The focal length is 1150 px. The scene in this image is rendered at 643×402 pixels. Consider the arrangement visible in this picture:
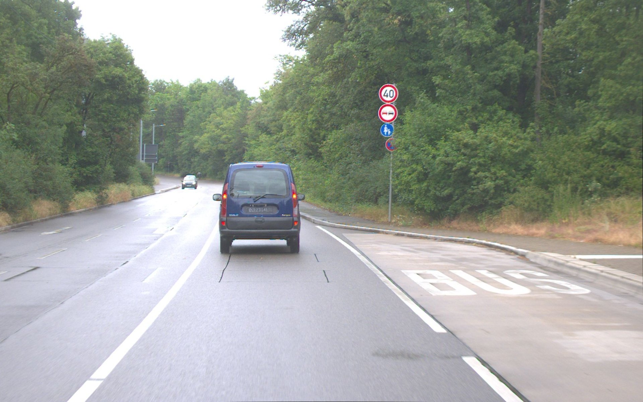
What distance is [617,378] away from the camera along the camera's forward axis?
883 centimetres

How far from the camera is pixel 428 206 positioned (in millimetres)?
34254

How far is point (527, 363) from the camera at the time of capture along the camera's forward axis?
9570 mm

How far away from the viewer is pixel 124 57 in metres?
56.2

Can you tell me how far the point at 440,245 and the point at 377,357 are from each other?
15535mm

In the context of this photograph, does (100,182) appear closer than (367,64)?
No

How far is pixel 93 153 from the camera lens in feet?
183

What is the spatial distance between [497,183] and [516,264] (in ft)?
34.9

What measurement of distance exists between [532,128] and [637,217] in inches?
407

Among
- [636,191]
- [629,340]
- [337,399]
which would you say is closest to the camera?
[337,399]

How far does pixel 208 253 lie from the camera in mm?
22467

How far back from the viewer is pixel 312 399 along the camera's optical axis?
7.99 m

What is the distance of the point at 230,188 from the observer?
2212 centimetres

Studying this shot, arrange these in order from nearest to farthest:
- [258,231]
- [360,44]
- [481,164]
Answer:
[258,231]
[481,164]
[360,44]

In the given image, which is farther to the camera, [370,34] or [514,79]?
[370,34]

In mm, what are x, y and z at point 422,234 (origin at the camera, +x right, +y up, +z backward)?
(2668, -963, -29645)

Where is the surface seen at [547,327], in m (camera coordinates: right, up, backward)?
(2.36, -1.34, -11.87)

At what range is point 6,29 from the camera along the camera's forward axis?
6303 centimetres

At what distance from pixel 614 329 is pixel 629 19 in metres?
20.2

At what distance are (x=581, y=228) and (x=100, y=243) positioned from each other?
1139cm

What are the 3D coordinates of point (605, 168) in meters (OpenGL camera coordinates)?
(7.41, 0.74, -29.74)

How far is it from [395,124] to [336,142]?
23.3 m
